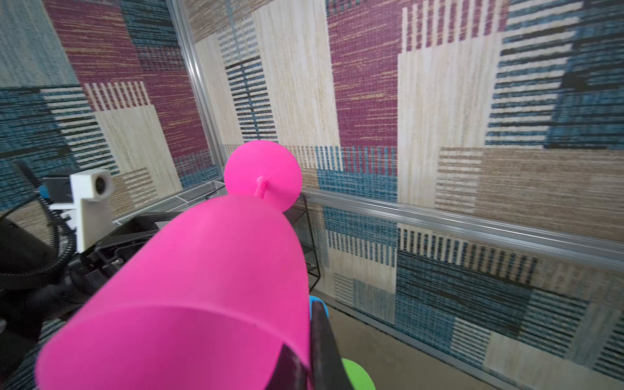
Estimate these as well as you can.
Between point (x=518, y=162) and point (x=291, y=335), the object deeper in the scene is point (x=518, y=162).
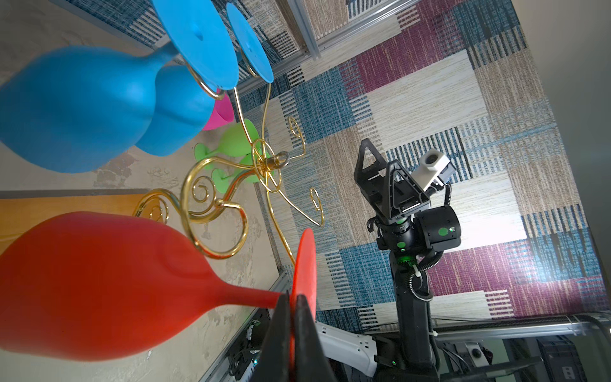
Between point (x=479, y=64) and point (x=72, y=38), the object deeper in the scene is point (x=479, y=64).
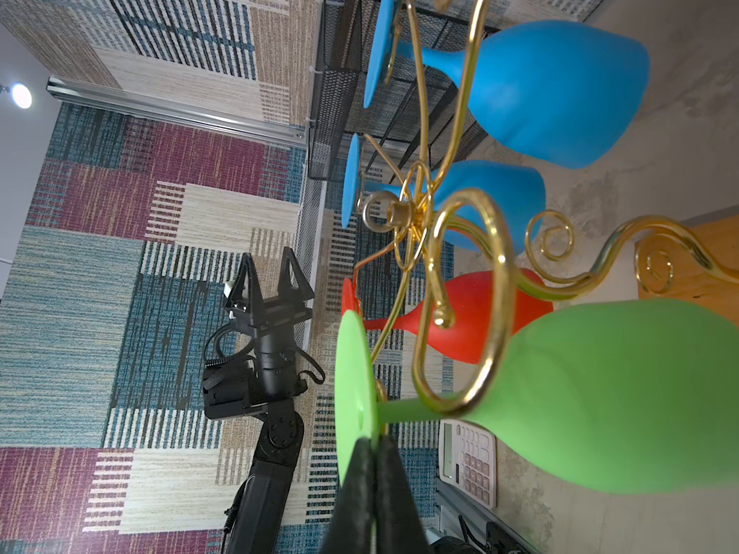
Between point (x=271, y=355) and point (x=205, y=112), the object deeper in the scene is point (x=205, y=112).
